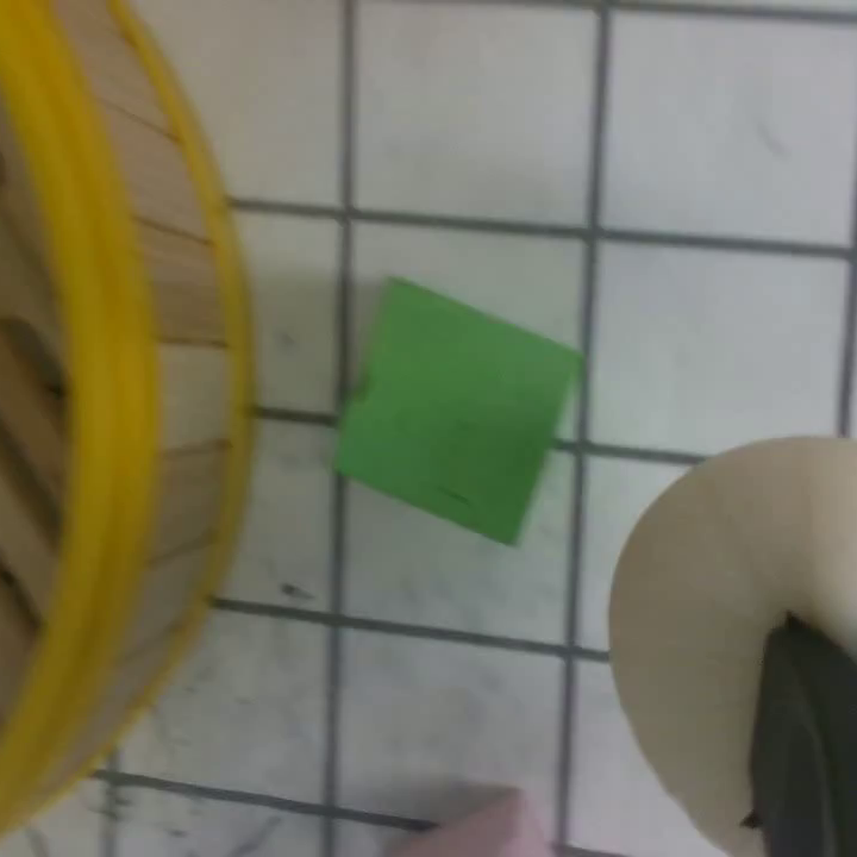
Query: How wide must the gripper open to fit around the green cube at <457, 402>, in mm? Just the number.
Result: 34
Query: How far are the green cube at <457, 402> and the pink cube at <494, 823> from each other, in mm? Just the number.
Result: 87
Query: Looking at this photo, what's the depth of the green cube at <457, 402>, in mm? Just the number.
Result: 181
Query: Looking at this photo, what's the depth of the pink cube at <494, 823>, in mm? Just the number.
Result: 211
